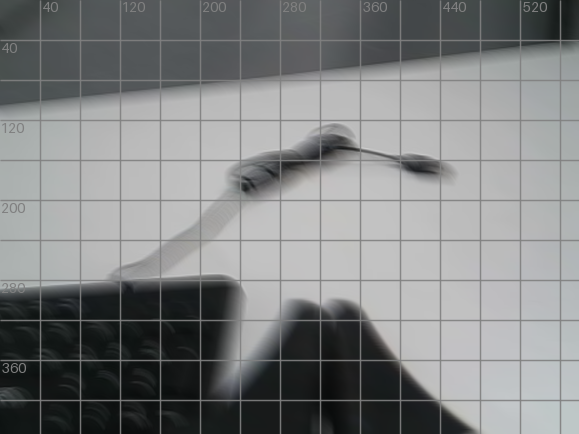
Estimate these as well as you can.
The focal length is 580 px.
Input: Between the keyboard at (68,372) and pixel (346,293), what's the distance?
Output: 16.7 cm.
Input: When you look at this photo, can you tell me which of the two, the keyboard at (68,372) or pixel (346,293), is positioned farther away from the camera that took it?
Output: Pixel (346,293).
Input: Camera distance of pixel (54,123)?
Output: 65.9 cm.
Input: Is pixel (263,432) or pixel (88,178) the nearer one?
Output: Pixel (263,432).
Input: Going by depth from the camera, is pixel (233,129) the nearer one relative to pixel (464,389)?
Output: No.
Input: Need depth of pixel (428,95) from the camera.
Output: 58.5 cm.
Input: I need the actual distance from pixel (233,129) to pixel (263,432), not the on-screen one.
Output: 53.3 cm.
